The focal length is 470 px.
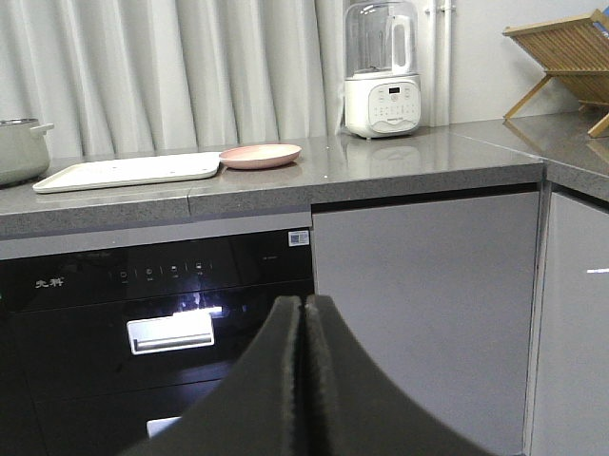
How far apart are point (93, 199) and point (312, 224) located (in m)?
0.417

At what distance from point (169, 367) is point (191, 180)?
39.1 cm

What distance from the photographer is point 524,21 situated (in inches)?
57.09

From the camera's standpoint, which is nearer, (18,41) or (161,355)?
(161,355)

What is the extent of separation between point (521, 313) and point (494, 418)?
27.8cm

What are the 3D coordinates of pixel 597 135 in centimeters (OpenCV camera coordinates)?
(67.2, -18.1, 108.6)

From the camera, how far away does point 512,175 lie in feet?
2.985

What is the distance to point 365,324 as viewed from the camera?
3.263ft

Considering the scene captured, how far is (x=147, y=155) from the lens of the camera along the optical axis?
53.94 inches

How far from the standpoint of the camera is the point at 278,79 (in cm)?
145.5

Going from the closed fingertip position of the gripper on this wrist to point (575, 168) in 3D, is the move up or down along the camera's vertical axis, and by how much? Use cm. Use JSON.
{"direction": "up", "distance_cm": 11.0}

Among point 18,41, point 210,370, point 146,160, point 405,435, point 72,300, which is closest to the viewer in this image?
point 405,435

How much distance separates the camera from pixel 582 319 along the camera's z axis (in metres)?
0.868

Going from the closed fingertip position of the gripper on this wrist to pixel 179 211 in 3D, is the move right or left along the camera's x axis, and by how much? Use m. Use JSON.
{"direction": "left", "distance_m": 0.227}

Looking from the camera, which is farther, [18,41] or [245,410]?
[18,41]

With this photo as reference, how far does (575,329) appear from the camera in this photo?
894 mm

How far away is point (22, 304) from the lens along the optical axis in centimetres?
90.8

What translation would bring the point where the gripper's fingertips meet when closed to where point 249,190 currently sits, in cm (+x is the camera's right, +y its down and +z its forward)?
(-9.8, -7.4, 75.2)

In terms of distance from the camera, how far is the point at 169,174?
1.032 m

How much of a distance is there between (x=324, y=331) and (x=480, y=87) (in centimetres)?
157.0

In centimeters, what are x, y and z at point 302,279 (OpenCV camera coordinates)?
(-0.2, 13.4, 95.4)

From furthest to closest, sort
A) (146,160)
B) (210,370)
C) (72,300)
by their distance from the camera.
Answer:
1. (146,160)
2. (210,370)
3. (72,300)

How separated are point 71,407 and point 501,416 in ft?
3.120

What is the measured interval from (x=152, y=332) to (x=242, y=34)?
90.4 cm

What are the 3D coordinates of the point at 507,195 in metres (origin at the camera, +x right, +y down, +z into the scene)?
(0.401, -0.037, 0.930)

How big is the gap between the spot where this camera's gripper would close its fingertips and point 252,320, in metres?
0.876

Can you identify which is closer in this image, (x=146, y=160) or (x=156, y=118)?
(x=146, y=160)
